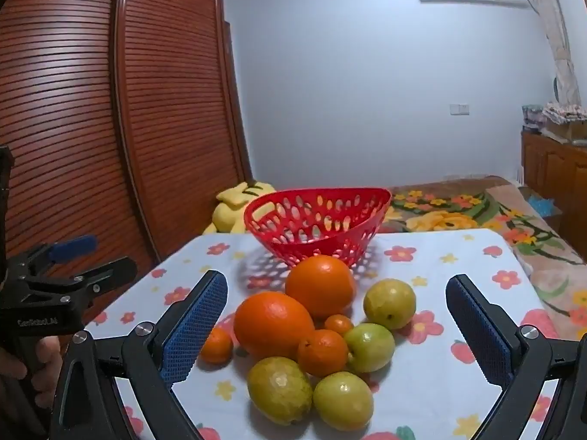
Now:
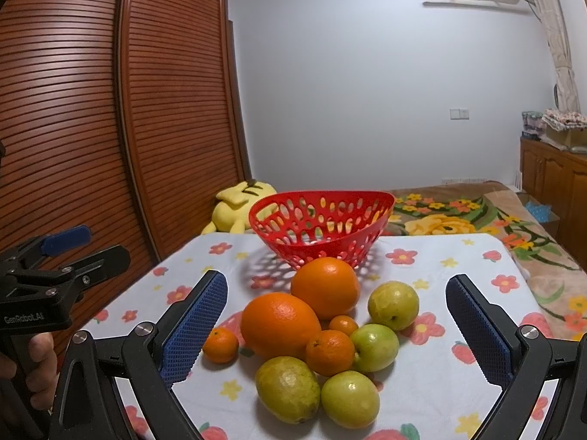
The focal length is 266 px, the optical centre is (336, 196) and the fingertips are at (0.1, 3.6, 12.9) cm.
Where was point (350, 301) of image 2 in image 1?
[345, 300]
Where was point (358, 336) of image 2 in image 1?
[351, 336]
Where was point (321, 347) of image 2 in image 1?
[312, 347]
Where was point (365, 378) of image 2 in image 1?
[358, 379]
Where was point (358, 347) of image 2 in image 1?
[351, 347]
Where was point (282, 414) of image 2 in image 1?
[273, 415]
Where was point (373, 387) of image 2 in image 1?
[367, 388]
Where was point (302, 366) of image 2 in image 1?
[293, 366]
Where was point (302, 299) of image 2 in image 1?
[296, 298]
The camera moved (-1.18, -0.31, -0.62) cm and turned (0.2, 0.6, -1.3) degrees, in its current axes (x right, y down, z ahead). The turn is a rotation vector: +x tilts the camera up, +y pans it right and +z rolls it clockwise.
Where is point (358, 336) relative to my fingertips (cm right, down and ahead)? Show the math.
In image 1: (351, 336)
Lens distortion: significant, but it mostly cancels in the depth
Without the rotation = (351, 336) rotated by (-0.2, -0.6, 1.3) degrees = (345, 337)
Disparity in x = 345 − 358 = -13 px
Pixels from centre = 345 − 336 = 9 px
Depth = (focal length × move right − pixels from centre × move ahead) / disparity = (266 × (-1.18) − 9 × (-0.62)) / (-13) = (-313.88 − (-5.58)) / (-13) = -308.3 / (-13) = 23.7 cm
Right of the camera ≈ 2.1 cm
Down from the camera ≈ 13.9 cm
From the fingertips = (right, down, depth) − fingertips = (2.1, 13.9, 23.7) − (0.1, 3.6, 12.9) = (2.0, 10.3, 10.8) cm
If I closed now, would that point be between the fingertips? no
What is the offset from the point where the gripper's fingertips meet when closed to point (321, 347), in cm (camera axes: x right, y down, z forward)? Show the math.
In image 1: (312, 347)
Lens distortion: too large to triangulate
Estimated depth ≈ 20.2 cm
Right of the camera ≈ -1.3 cm
Down from the camera ≈ 13.0 cm
From the fingertips = (right, down, depth) − fingertips = (-1.3, 13.0, 20.2) − (0.1, 3.6, 12.9) = (-1.4, 9.4, 7.3) cm
If I closed now, would that point be between the fingertips? no
